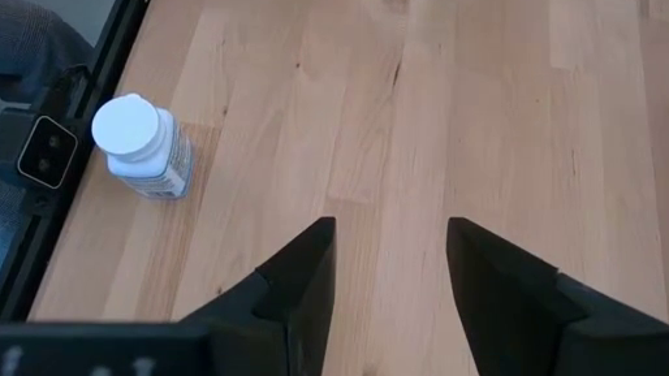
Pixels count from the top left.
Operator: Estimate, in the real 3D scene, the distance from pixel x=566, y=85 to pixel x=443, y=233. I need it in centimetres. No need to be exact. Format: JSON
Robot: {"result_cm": 19}
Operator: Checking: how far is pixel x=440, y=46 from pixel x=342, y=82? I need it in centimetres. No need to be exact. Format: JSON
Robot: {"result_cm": 10}
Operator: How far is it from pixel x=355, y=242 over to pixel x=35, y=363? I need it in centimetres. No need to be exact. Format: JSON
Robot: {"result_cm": 30}
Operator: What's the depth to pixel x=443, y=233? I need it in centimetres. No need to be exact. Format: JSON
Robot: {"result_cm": 34}
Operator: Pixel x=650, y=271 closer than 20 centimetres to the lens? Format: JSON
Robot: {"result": false}
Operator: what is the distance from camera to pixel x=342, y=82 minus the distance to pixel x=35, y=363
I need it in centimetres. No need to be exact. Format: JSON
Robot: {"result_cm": 34}
